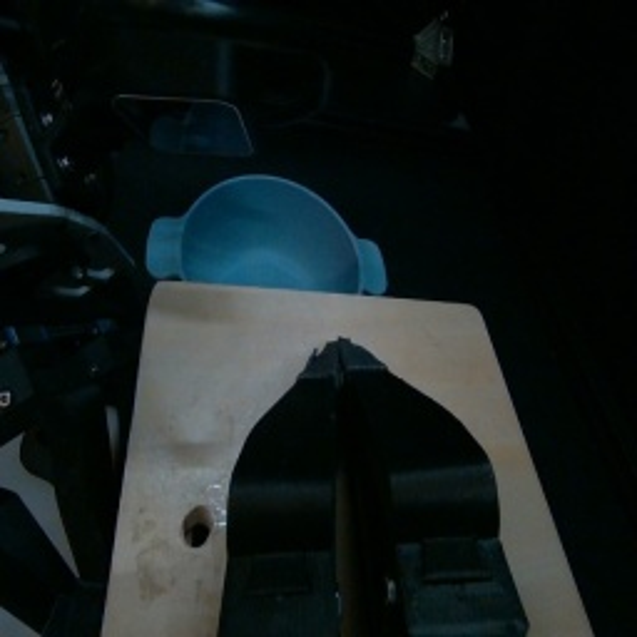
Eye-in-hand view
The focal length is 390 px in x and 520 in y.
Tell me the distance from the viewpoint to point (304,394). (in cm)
Estimated at 10.3 centimeters.
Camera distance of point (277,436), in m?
It's about 0.086 meters away.
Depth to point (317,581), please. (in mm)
Roughly 69 millimeters.
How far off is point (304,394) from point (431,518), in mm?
My estimate is 42 millimeters.
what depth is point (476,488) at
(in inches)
Estimated at 2.8 inches.
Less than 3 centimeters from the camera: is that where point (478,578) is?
no
